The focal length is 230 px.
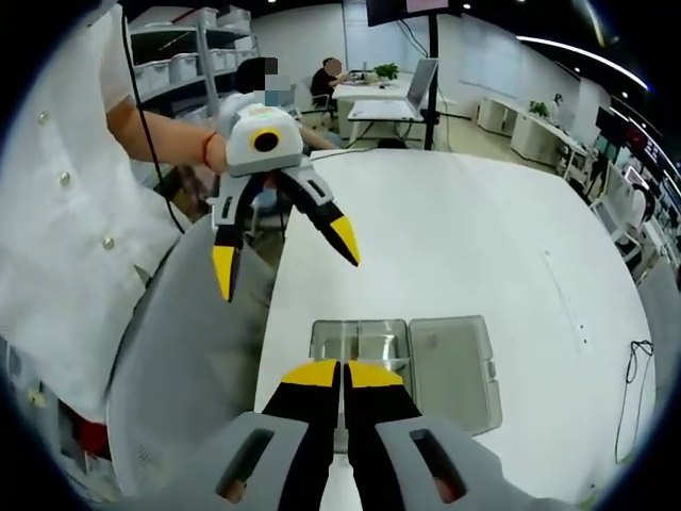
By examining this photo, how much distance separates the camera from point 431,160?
0.631 metres

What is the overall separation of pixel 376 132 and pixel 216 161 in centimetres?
285.0

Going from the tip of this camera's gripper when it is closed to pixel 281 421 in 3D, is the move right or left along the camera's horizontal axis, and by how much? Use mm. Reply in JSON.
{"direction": "left", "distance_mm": 22}

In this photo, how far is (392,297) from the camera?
1.092ft

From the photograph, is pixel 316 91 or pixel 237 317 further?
pixel 316 91

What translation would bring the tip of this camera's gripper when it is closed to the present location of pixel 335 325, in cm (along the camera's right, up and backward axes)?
(-1.0, -1.9, -14.3)

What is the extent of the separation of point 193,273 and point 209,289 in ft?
0.108

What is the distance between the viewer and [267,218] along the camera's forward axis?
1.010 metres

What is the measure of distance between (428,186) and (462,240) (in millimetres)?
194

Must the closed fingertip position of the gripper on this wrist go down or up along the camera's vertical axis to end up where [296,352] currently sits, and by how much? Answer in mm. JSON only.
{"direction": "down", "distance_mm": 66}

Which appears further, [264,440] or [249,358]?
[249,358]

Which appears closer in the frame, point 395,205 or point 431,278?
point 431,278

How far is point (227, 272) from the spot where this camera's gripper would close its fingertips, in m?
0.122

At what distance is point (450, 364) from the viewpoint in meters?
0.236

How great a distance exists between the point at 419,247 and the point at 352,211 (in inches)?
6.46

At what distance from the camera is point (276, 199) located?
3.223ft

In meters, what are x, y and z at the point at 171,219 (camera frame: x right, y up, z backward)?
(-0.222, 0.053, -0.231)

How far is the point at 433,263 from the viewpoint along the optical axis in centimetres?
36.9

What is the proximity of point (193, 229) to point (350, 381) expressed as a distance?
279 millimetres

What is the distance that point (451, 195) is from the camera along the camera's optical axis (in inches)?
19.70

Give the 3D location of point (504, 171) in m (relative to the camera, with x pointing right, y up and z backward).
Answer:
(0.583, 0.313, -0.597)

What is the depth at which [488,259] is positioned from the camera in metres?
0.364

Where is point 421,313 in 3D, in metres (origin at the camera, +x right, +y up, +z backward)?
(0.120, -0.079, -0.311)

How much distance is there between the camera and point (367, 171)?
585 mm

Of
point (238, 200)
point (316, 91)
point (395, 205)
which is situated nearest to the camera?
point (238, 200)

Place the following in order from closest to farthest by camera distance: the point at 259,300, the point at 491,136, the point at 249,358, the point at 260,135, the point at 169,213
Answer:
the point at 260,135 → the point at 169,213 → the point at 249,358 → the point at 259,300 → the point at 491,136

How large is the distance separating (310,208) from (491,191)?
22.05 inches
